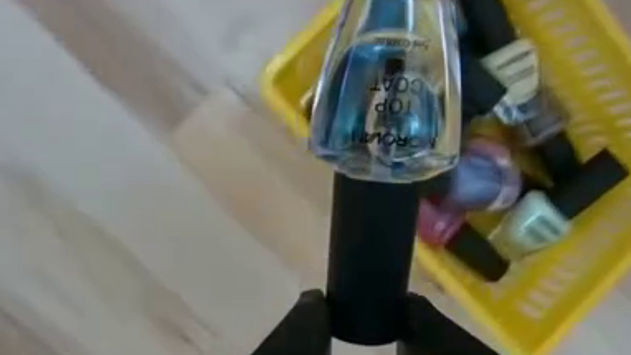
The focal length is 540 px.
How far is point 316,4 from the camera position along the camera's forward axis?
0.24m

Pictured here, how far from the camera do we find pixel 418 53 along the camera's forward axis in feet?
0.30

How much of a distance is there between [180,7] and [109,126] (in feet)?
0.19

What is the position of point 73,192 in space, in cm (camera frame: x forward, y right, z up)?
(22.6, -10.2, -0.6)

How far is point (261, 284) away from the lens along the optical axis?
0.791ft

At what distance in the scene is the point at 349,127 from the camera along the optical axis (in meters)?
0.09

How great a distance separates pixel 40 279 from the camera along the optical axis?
0.23m

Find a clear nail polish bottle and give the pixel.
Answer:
(387, 83)

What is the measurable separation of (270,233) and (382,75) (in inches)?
6.25

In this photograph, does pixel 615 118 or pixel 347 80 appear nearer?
pixel 347 80

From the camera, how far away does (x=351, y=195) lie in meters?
0.10

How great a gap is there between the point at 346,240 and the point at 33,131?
17.7 cm

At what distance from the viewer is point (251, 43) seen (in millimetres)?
238

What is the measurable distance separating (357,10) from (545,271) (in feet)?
0.56

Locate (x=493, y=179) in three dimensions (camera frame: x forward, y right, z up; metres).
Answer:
(0.222, 0.072, -0.001)

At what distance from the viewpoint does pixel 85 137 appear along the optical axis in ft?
0.74

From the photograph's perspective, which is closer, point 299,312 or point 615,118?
point 299,312
